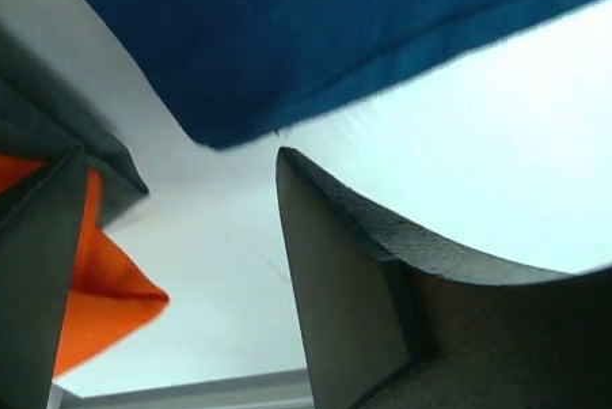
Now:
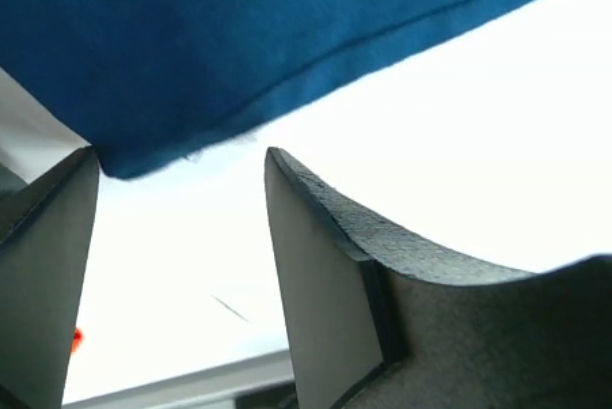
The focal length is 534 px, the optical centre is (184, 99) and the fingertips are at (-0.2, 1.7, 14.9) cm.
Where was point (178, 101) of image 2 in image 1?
[270, 73]
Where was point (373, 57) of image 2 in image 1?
[473, 34]
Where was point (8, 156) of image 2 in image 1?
[112, 124]
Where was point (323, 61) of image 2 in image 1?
[420, 37]
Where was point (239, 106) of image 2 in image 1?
[330, 81]
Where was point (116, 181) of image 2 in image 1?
[207, 152]
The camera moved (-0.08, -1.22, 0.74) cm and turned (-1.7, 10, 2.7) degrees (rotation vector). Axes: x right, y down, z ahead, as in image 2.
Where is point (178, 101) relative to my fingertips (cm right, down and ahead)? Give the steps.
Match in image 1: (270, 73)
Lens distortion: small
With the camera's turn undone = (270, 73) rotated by (1.7, -10, -2.7) degrees = (174, 56)
Disparity in y = 56 - 101 = -45 px
Pixels from centre = 56 - 99 = -43 px
Depth = (focal length × move down - pixels from centre × move ahead) / disparity = (534 × (-1.22) - (-43) × 0.74) / (-45) = (-651.48 - (-31.82)) / (-45) = -619.66 / (-45) = 13.8 cm
Right of the camera = (x - centre x) × depth / focal length = (178 - 184) × 13.8 / 534 = -0.2 cm
Down from the camera = (y - centre y) × depth / focal length = (101 - 99) × 13.8 / 534 = 0.1 cm
From the fingertips = (right, down, depth) - fingertips = (-0.2, 0.1, 13.8) - (-0.2, 1.7, 14.9) = (0.0, -1.6, -1.1) cm
Between the fingers? no
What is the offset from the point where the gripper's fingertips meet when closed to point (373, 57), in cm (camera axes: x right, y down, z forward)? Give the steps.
Match in image 1: (473, 34)
Lens distortion: small
With the camera's turn undone = (473, 34) rotated by (1.7, -10, -2.7) degrees = (359, 13)
Disparity in y = 13 - 57 = -44 px
Pixels from centre = 13 - 99 = -86 px
Depth = (focal length × move down - pixels from centre × move ahead) / disparity = (534 × (-1.22) - (-86) × 0.74) / (-44) = (-651.48 - (-63.64)) / (-44) = -587.84 / (-44) = 13.4 cm
Right of the camera = (x - centre x) × depth / focal length = (373 - 184) × 13.4 / 534 = 4.7 cm
Down from the camera = (y - centre y) × depth / focal length = (57 - 99) × 13.4 / 534 = -1.1 cm
From the fingertips = (right, down, depth) - fingertips = (4.7, -1.1, 13.4) - (-0.2, 1.7, 14.9) = (4.9, -2.8, -1.5) cm
Between the fingers? no
